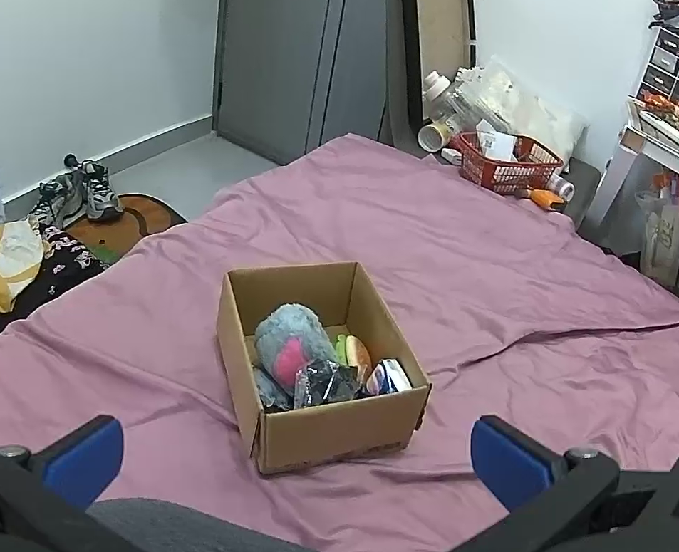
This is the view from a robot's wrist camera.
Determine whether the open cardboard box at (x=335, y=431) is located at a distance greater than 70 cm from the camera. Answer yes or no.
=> no
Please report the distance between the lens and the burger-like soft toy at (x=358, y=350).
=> 53.1 cm
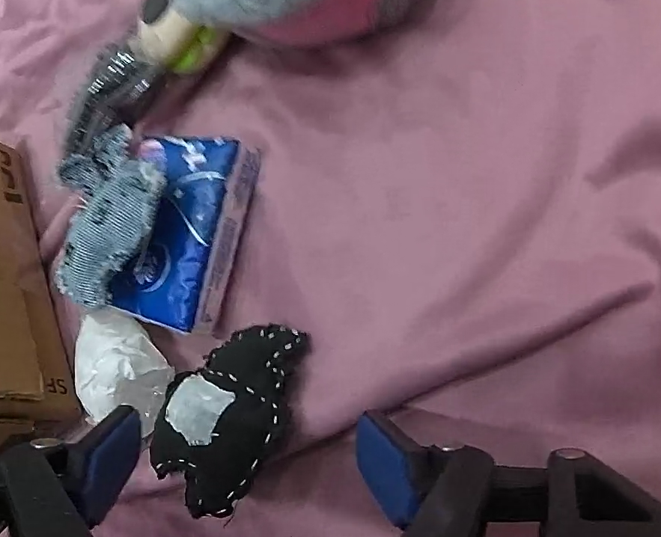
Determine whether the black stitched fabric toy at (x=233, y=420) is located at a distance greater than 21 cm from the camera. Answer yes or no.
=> no
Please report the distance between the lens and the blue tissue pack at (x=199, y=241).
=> 18.2 cm
